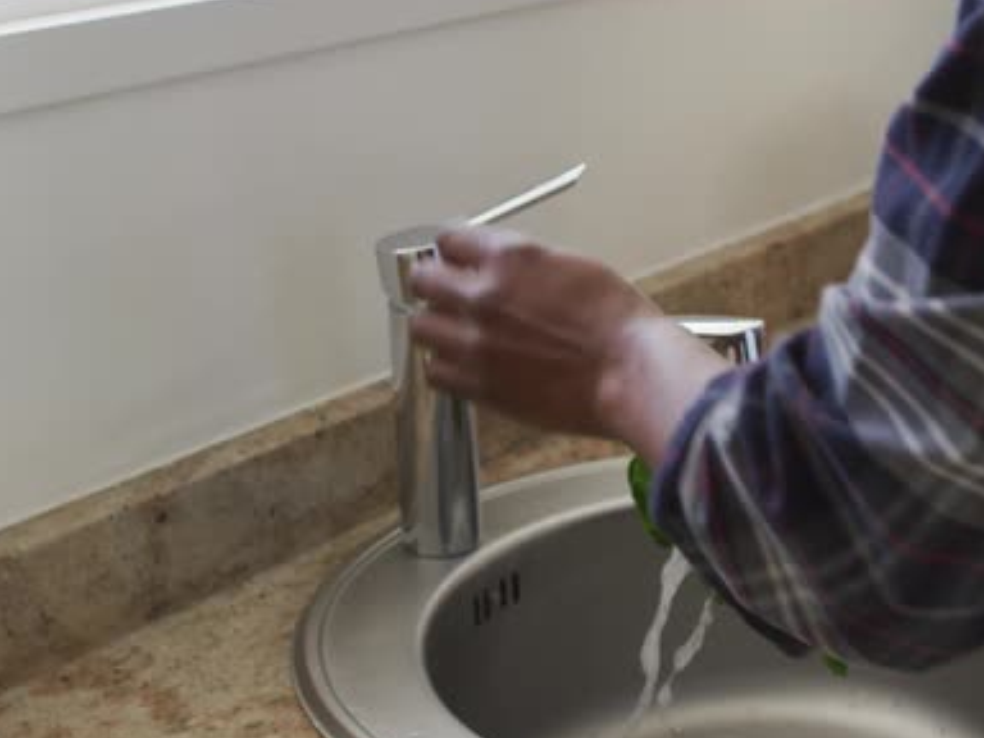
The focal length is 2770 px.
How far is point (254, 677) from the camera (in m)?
1.522
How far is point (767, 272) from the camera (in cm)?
205.2
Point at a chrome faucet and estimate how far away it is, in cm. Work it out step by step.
Location: (452, 418)
Edge pixels: (401, 526), (580, 167)
Size in pixels = √((580 - 401)² + (526 - 167)²) = 401 px
Physical size ≈ 23.6 cm
Distance = focal length × physical size / size in pixels = 2770 × 23.6 / 401 = 163.0 cm
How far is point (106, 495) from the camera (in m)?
1.559
